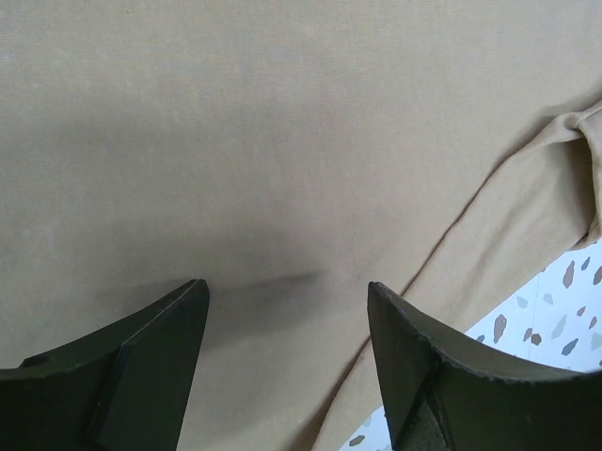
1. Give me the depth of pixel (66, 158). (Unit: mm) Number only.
123
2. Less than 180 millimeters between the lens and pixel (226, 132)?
yes
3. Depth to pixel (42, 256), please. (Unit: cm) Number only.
12.6
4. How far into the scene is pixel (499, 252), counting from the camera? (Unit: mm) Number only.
220
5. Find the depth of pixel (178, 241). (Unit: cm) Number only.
14.4
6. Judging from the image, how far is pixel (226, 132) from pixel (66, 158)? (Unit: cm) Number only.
5.5
